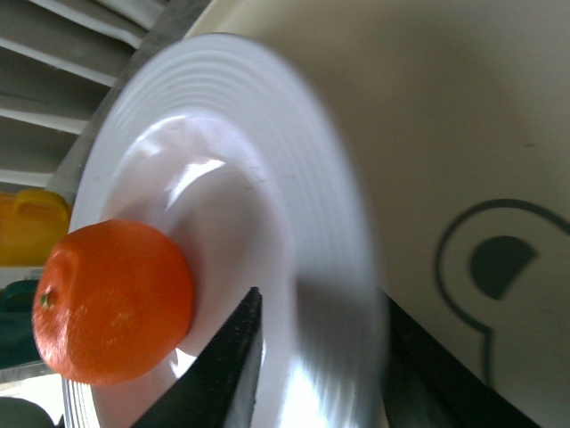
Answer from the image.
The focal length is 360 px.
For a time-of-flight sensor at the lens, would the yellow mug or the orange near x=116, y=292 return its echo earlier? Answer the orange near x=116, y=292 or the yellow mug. the orange
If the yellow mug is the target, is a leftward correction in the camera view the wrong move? no
